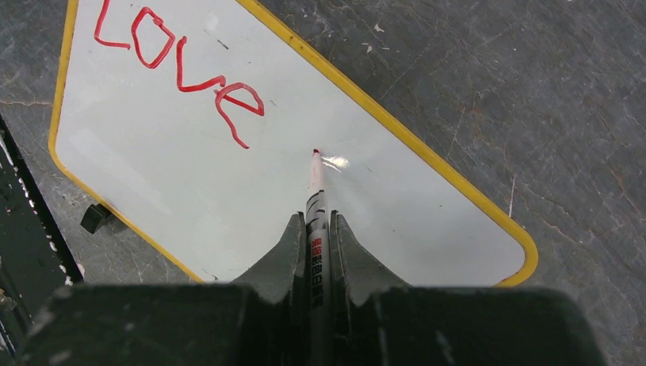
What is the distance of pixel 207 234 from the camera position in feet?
0.828

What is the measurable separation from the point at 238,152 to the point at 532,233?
0.315m

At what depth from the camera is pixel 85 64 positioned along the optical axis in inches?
8.61

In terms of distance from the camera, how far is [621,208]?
14.62 inches

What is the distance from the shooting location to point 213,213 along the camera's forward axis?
0.240 meters

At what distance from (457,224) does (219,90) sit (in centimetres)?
15.0

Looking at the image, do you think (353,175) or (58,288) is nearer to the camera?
(353,175)

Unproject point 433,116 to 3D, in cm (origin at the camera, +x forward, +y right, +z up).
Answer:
(35.1, 11.3, 6.8)

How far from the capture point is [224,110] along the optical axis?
0.198 metres

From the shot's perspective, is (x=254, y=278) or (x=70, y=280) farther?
(x=70, y=280)

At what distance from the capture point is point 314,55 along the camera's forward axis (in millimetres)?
166

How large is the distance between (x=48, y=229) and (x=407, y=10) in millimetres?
397

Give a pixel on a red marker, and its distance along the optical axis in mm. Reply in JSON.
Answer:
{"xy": [315, 206], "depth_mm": 148}

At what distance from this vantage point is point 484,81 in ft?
1.191

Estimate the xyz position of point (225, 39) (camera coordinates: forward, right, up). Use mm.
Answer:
(178, -51, 75)

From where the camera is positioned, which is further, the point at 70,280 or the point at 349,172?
the point at 70,280

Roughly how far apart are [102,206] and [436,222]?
0.848 ft

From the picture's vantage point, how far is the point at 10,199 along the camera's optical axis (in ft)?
0.956
